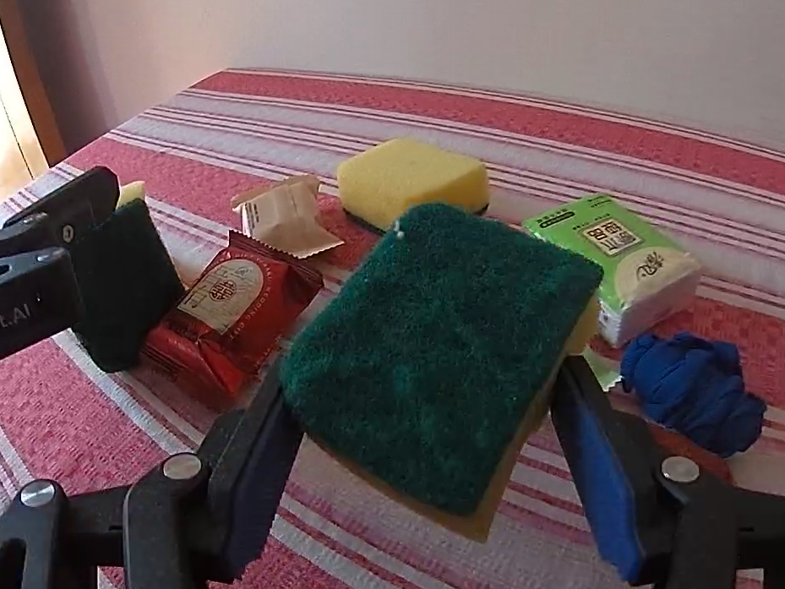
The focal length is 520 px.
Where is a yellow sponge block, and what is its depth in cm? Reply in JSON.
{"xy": [405, 172], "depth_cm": 25.5}
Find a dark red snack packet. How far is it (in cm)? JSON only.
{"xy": [217, 336], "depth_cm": 18.3}
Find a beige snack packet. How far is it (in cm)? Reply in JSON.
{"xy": [278, 215], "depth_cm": 25.3}
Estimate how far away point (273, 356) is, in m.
0.20
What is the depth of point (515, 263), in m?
0.11
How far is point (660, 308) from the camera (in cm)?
19.1
